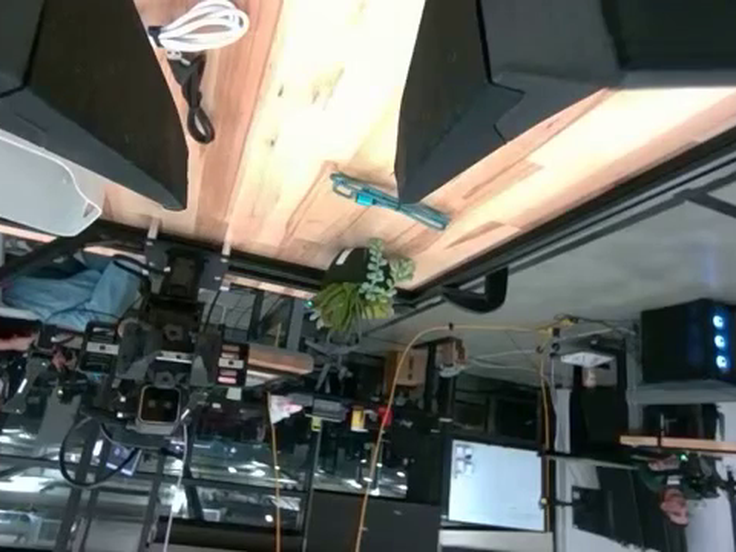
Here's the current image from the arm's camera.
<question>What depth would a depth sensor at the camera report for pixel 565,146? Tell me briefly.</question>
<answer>Maybe 0.42 m.</answer>
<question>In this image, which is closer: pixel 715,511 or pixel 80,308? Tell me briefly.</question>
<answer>Pixel 80,308, by the look of it.</answer>
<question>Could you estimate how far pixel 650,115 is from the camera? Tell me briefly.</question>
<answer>Roughly 0.37 m from the viewpoint.</answer>
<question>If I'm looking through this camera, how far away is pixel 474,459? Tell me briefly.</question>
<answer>Maybe 4.59 m.</answer>
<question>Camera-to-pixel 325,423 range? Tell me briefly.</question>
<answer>That's 4.34 m.</answer>
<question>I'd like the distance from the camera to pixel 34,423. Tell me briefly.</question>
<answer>The camera is 3.69 m from pixel 34,423.</answer>
